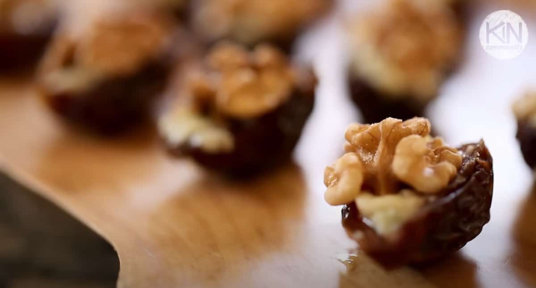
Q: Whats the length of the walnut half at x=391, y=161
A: I'd say 27 millimetres.
